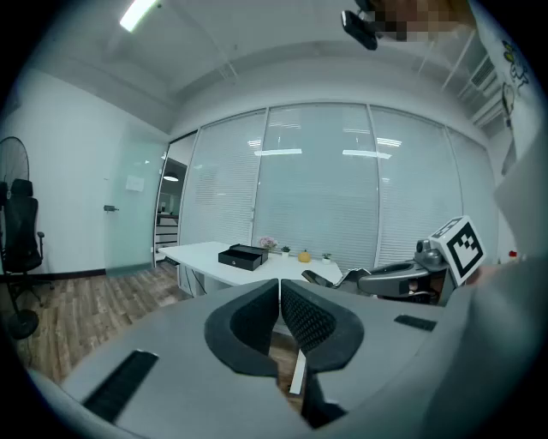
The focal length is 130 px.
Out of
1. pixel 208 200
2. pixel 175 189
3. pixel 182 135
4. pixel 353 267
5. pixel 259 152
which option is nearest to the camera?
pixel 353 267

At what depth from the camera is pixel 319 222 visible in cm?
99.1

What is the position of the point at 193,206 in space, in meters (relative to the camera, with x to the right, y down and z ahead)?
(-1.013, -0.143, 1.431)

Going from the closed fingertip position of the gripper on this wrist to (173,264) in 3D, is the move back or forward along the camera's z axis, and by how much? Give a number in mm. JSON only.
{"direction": "forward", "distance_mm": 535}

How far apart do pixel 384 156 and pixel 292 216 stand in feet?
3.156

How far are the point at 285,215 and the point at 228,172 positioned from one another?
0.787m

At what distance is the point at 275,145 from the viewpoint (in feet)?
3.811

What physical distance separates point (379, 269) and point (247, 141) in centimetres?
150.5

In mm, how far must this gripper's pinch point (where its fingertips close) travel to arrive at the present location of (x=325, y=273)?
703

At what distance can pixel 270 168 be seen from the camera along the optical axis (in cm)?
116.0

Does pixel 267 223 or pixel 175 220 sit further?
pixel 175 220

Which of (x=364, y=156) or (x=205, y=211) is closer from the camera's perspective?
(x=364, y=156)

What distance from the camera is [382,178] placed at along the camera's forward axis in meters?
0.844

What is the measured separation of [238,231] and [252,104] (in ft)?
5.090

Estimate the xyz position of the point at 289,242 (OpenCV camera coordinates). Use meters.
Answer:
(0.119, 0.202, 1.055)

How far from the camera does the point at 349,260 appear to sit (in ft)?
2.946

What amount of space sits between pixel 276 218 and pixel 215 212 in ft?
2.245

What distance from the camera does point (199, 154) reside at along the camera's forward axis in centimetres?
149.2

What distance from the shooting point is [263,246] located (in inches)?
41.55

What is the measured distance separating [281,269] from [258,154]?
1072mm

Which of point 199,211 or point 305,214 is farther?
point 199,211

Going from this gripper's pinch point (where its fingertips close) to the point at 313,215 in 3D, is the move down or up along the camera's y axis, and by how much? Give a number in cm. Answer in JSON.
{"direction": "up", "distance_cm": 7.1}

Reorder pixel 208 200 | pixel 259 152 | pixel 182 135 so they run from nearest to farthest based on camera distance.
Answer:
pixel 259 152
pixel 208 200
pixel 182 135

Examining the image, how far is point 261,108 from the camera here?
1230mm

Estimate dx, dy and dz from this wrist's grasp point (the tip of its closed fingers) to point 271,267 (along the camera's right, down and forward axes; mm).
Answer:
(-30, 247, 633)

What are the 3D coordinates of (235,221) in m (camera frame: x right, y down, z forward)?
(-0.384, 0.037, 1.222)

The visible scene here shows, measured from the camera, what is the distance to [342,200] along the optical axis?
0.948 meters
